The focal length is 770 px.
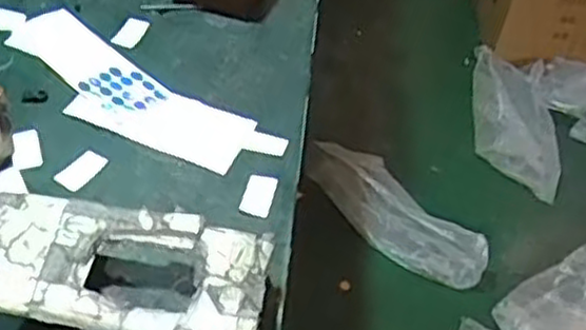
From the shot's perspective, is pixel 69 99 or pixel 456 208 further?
pixel 456 208

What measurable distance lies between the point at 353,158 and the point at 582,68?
2.567ft

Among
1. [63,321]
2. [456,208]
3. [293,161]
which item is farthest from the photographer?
[456,208]

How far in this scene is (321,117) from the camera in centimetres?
211.6

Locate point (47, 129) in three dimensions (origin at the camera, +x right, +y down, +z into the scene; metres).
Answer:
(-0.321, -0.047, 0.991)

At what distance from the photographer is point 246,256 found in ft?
2.689

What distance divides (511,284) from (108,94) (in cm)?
113.9

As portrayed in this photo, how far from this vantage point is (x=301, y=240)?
179.5 centimetres

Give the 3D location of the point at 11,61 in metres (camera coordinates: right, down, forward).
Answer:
(-0.399, -0.146, 1.071)

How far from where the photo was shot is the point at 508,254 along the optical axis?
2021 mm

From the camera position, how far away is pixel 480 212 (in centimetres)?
206.0

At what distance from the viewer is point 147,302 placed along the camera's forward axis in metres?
0.843

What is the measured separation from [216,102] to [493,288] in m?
1.000

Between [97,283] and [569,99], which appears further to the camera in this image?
[569,99]

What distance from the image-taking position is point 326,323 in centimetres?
168.3

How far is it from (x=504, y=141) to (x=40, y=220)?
4.985 ft

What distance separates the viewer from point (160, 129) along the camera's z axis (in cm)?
101.1

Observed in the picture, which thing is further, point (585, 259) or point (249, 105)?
point (585, 259)

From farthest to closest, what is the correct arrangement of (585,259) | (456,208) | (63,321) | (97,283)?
(456,208), (585,259), (97,283), (63,321)

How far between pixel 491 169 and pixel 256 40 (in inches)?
42.63

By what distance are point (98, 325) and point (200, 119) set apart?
0.363 m

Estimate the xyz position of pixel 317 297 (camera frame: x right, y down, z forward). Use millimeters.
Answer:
(55, 297, 1726)

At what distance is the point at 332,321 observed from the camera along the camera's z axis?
1.691 metres
